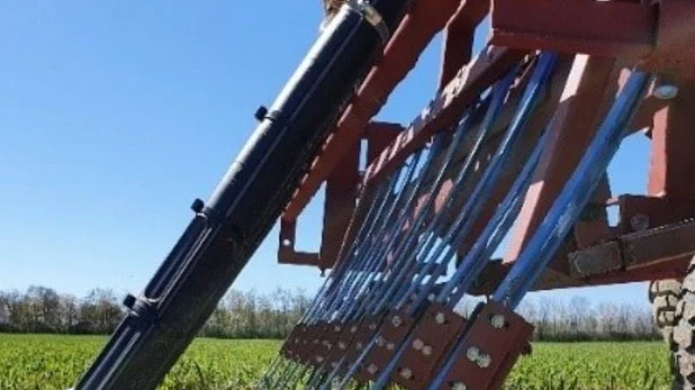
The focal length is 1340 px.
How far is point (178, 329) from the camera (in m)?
2.041
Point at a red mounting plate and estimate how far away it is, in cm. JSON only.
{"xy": [486, 359], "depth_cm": 200.8}
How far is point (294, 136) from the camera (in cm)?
206.7
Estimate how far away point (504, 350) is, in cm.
200.2
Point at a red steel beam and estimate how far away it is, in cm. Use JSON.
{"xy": [366, 195], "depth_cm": 347.3}
